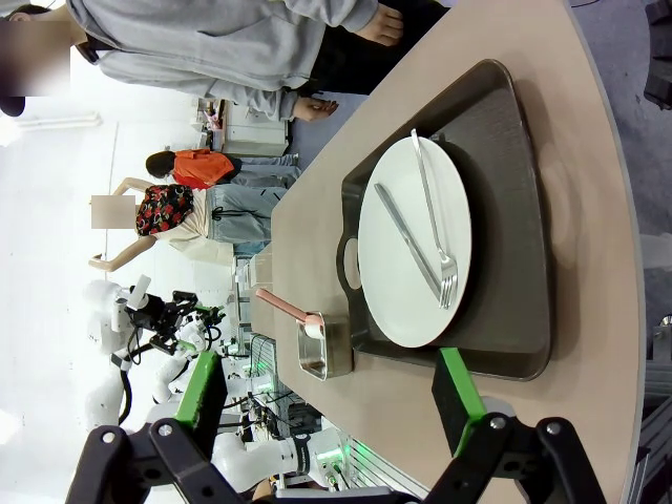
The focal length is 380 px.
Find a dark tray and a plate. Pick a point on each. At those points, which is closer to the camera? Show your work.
Dark tray: pixel (500, 328), depth ≈ 34.0 cm
Plate: pixel (402, 303), depth ≈ 48.4 cm
Compare the depths: 34.0 < 48.4
Closer to the camera: dark tray
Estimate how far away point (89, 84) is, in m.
3.775
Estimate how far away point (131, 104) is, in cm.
425.1
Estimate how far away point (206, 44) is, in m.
0.666
